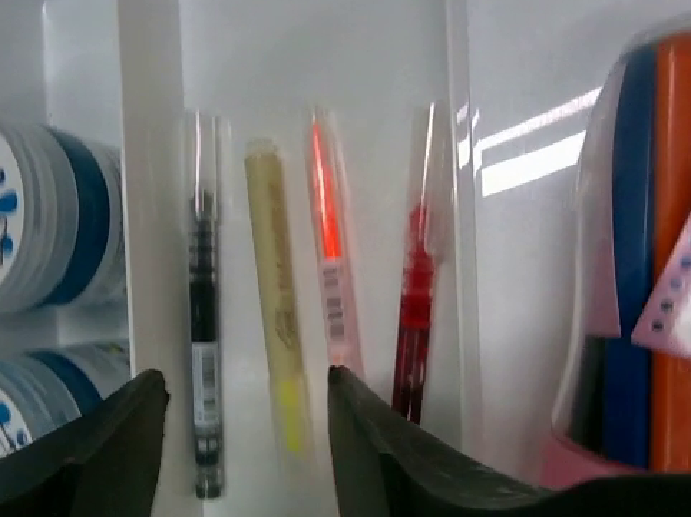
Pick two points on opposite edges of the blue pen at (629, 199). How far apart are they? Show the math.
Real span: about 9.0 cm
Edge pixels: (625, 462), (632, 51)
Span in pixels = sqrt((632 - 625)^2 + (462 - 51)^2) = 411 px
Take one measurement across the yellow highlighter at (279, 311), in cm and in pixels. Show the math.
Real span: about 11.3 cm
Edge pixels: (260, 140), (296, 462)
Span in pixels = sqrt((296 - 260)^2 + (462 - 140)^2) = 324 px
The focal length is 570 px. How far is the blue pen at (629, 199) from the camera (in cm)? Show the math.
Depth = focal length * real span / span in pixels = 570 * 9.0 / 411 = 12.5 cm
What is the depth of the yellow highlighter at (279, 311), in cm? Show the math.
Depth = focal length * real span / span in pixels = 570 * 11.3 / 324 = 19.9 cm
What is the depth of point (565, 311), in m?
0.16
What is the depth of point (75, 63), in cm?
23.9
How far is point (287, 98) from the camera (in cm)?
19.3
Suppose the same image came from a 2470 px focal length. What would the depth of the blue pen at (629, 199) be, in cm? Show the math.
Depth = focal length * real span / span in pixels = 2470 * 9.0 / 411 = 54.1 cm
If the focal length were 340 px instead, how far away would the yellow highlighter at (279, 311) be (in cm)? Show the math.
Depth = focal length * real span / span in pixels = 340 * 11.3 / 324 = 11.9 cm
